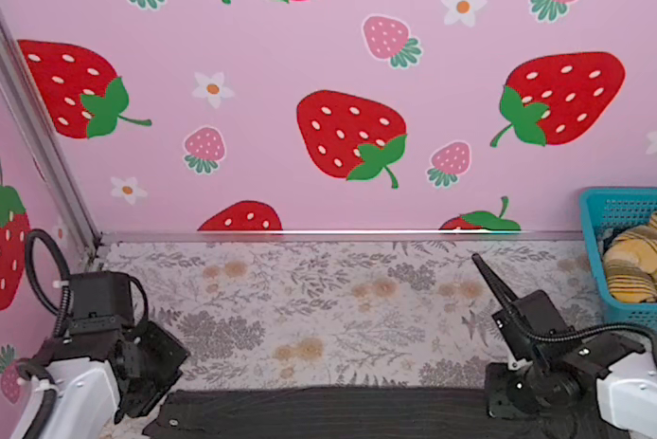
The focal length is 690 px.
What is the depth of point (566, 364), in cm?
65.0
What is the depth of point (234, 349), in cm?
108.2
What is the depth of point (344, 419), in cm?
97.4
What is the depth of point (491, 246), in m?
1.227
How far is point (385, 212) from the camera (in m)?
1.233
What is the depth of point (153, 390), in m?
0.812
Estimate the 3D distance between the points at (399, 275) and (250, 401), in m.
0.343
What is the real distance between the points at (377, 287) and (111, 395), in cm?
60.4
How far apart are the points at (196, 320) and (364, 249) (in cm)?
31.1
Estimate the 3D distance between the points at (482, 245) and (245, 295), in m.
0.427
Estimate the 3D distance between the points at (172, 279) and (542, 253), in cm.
64.3
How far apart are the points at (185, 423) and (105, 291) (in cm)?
32.5
